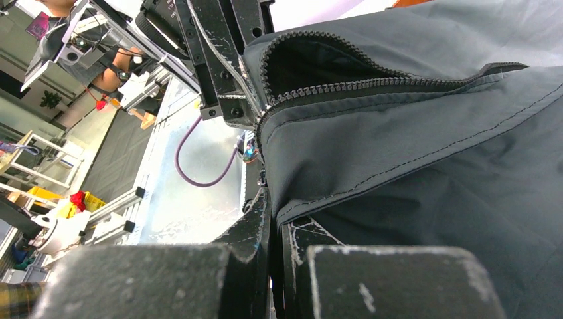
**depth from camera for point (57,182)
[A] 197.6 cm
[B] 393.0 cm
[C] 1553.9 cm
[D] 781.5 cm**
[B]

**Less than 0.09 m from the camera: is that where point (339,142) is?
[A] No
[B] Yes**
[A]

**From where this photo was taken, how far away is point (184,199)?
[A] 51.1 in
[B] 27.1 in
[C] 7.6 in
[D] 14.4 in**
[B]

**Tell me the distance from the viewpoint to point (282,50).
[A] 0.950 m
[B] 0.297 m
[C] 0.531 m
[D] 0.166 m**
[D]

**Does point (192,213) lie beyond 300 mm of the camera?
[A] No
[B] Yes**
[B]

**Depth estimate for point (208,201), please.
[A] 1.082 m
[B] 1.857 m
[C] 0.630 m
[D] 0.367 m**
[C]

